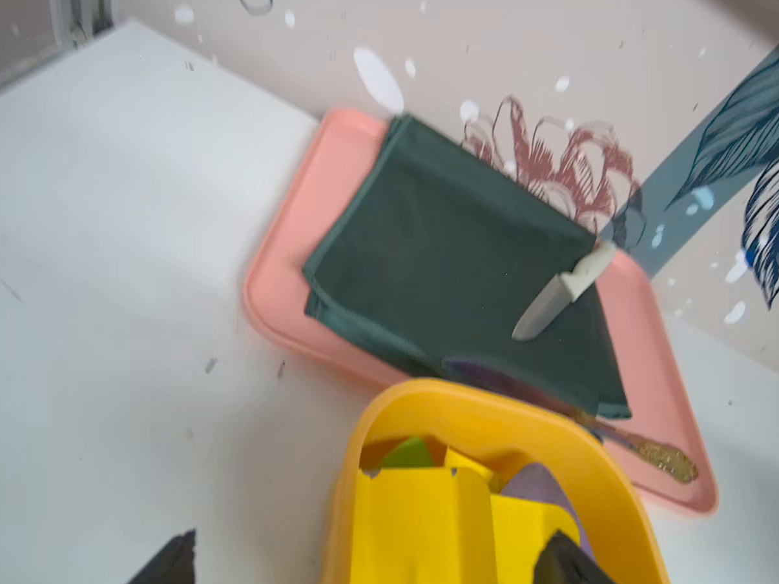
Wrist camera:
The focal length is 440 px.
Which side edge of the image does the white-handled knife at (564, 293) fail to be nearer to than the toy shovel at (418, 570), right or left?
left
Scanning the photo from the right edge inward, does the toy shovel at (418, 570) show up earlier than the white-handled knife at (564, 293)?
no
